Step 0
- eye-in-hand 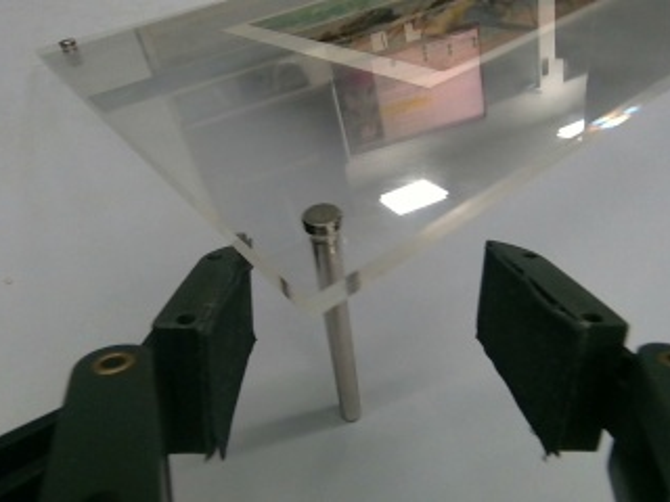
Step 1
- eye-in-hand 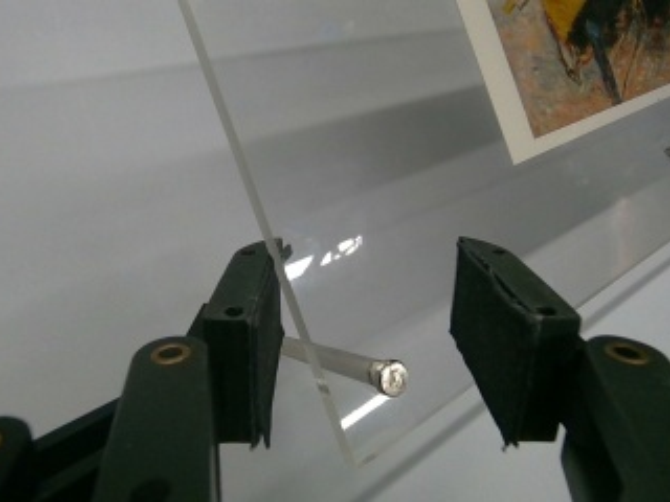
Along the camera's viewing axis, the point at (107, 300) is 14.6 centimetres out.
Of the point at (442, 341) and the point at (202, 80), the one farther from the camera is the point at (202, 80).
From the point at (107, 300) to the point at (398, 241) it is 11.6 centimetres.
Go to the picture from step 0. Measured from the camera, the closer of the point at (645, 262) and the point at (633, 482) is the point at (633, 482).
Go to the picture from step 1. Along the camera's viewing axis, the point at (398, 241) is 19.7 centimetres out.
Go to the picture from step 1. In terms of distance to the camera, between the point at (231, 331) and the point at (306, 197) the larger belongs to the point at (306, 197).
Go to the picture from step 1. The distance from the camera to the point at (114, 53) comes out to 21.3 centimetres.
